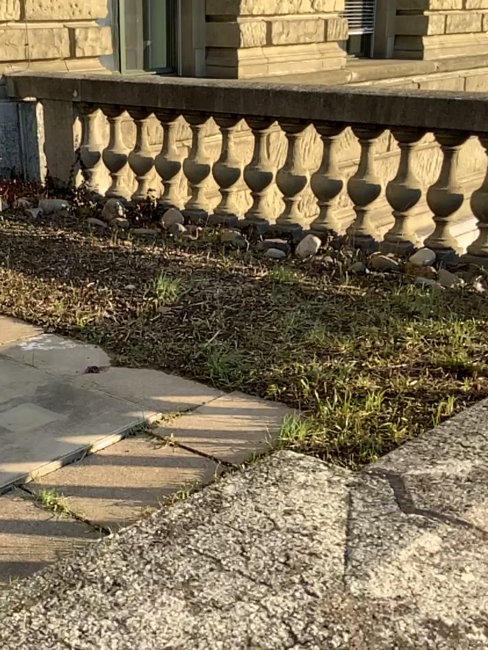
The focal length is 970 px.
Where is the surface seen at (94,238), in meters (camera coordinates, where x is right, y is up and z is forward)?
(-0.77, 0.44, 4.99)

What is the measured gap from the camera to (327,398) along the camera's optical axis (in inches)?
124

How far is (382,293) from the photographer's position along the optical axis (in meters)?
4.14

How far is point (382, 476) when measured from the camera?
3.31 ft

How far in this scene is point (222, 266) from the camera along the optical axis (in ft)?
14.9

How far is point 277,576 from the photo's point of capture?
0.82 m

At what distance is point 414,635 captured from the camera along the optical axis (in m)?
0.74

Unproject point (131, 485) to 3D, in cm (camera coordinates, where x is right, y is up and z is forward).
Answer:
(-30, -43, 256)

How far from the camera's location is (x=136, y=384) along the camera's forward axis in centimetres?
324

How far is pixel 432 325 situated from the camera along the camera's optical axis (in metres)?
3.71

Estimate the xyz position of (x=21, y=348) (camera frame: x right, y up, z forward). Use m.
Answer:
(-0.82, -0.08, 3.54)

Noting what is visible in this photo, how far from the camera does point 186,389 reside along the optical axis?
3211 millimetres
